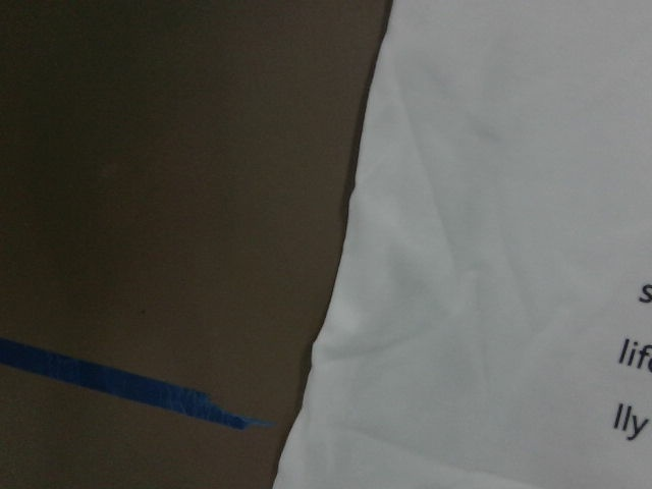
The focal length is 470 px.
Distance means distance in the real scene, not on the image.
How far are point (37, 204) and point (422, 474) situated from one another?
17.4 centimetres

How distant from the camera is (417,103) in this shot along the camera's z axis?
0.17 metres

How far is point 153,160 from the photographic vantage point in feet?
0.57

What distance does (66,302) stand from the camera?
17.8cm

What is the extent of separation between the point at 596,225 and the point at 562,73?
54mm

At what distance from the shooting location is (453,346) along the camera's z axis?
0.17 meters

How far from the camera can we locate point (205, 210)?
173 millimetres

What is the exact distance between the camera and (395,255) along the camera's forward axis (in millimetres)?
170

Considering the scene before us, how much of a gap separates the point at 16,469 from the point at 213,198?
0.13 meters

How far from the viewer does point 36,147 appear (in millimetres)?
174

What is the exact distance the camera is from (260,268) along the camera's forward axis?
173 millimetres

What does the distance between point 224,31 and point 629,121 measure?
0.14 meters

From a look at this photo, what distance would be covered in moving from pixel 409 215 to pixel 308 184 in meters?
0.04

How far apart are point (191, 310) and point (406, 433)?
92 mm

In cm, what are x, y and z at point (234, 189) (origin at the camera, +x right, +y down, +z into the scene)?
(-3.3, -2.1, 17.2)

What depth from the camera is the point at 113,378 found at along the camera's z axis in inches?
7.03

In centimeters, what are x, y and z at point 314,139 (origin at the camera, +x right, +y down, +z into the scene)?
(-0.4, -3.9, 16.9)

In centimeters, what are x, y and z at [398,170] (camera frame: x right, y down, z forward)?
(2.6, -2.7, 16.7)
